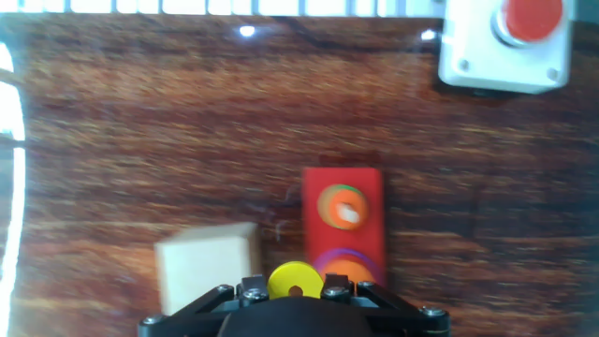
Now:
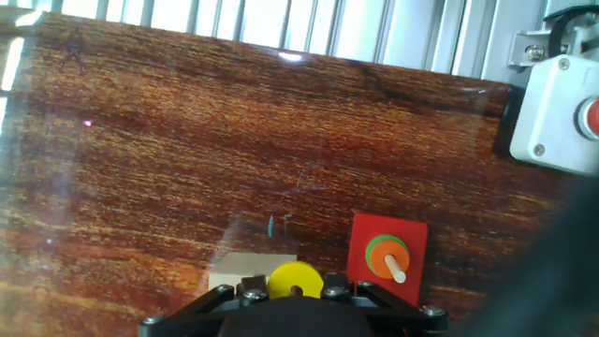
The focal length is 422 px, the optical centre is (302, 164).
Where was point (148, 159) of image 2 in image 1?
[88, 146]
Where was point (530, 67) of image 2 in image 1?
out of view
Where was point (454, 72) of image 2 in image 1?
[380, 14]
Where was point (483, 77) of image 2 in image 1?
[409, 14]
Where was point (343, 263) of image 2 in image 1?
[302, 222]
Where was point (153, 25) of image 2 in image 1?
[75, 10]
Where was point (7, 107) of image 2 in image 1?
out of view
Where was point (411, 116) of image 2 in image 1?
[345, 64]
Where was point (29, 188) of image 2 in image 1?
out of view
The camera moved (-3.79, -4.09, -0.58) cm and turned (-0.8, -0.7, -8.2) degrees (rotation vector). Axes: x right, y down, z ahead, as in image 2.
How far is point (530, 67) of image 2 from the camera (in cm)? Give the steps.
Match in image 1: out of view, so can't triangulate
Depth ≈ 33.9 cm
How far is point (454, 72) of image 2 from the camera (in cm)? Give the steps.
Match in image 1: (380, 14)
Lens distortion: small
Without the rotation = (380, 14) rotated by (0.8, 0.7, 8.2) degrees = (407, 20)
Parallax in y = 20 - 72 = -52 px
Pixels from centre = 20 - 164 = -144 px
Depth = (focal length · move down - pixels from centre · move ahead) / parallax = (422 · (-4.09) - (-144) · (-0.58)) / (-52) = (-1725.98 - 83.52) / (-52) = -1809.5 / (-52) = 34.8 cm
